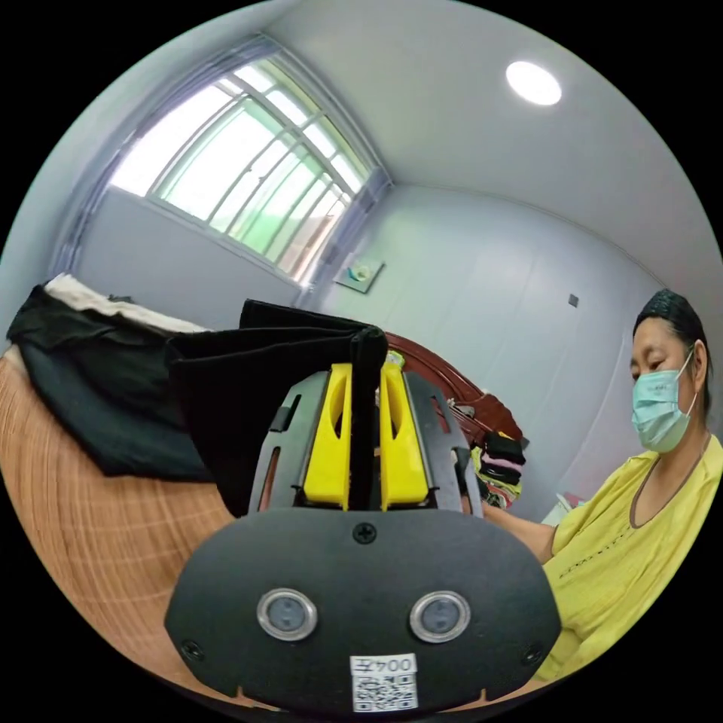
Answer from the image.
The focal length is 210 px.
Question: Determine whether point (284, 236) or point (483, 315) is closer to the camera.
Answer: point (483, 315)

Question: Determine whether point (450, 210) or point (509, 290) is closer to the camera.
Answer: point (509, 290)

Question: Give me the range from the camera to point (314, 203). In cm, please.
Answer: approx. 240 cm

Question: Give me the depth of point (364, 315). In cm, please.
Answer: approx. 272 cm

